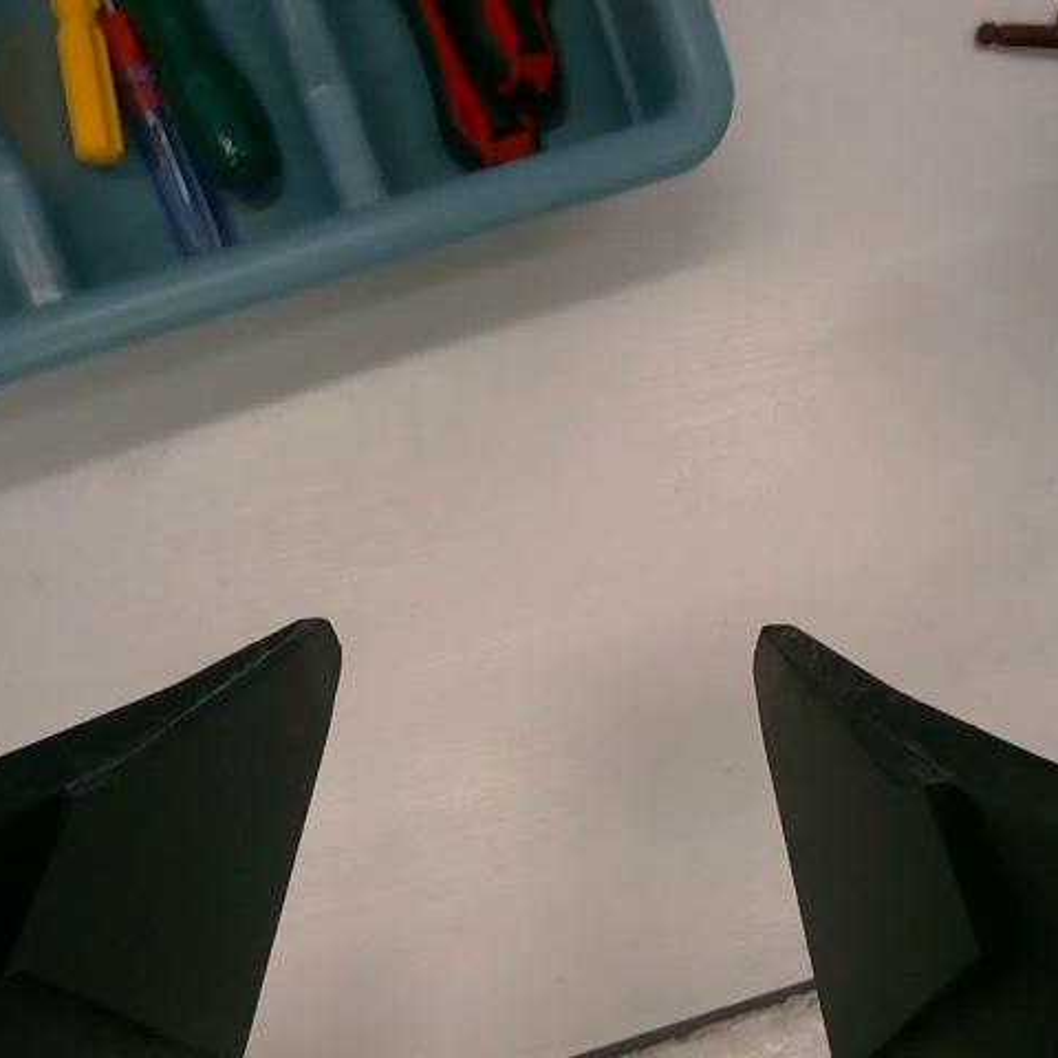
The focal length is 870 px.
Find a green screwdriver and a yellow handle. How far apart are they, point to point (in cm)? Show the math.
Green screwdriver: at (221, 115), depth: about 32.9 cm
Yellow handle: at (98, 144), depth: about 32.4 cm
Offset in the image plane: about 4.7 cm
Depth offset = 32.9 - 32.4 = 0.5 cm
Straight-line distance = sqrt(offset in the image plane^2 + depth offset^2) = sqrt(4.7^2 + 0.5^2) = 4.7 cm
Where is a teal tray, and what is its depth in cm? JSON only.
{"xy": [29, 263], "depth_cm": 30.6}
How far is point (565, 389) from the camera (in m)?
0.393
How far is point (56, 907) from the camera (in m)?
0.071
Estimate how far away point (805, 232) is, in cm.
40.3
